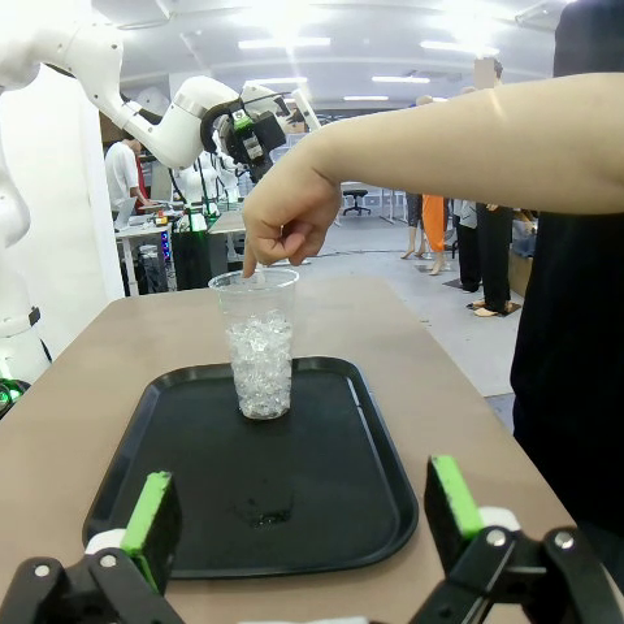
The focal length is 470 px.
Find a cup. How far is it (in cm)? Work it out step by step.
Pixel: (260, 345)
Endpoints: (255, 269), (255, 419)
Span in the image = 419 - 269 = 150 px
Actual span ≈ 15.1 cm
Depth = focal length · actual span / span in the image = 470 · 15.1 / 150 = 47.3 cm
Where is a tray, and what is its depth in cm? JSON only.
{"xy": [371, 521], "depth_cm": 32.0}
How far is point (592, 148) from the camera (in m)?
0.24
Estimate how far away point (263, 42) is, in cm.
468.5
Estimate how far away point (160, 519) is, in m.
0.12
